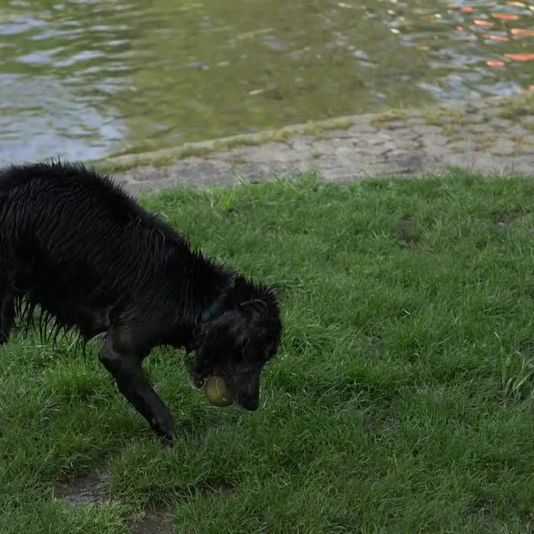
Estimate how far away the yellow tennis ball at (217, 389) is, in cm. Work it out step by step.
Opposite edges: (210, 377), (224, 406)
True span ≈ 14.7 cm
Span in the image = √((224 − 210)² + (406 − 377)²) = 32 px
Focal length ≈ 900 px
Depth = focal length × true span / span in the image = 900 × 14.7 / 32 = 413.4 cm
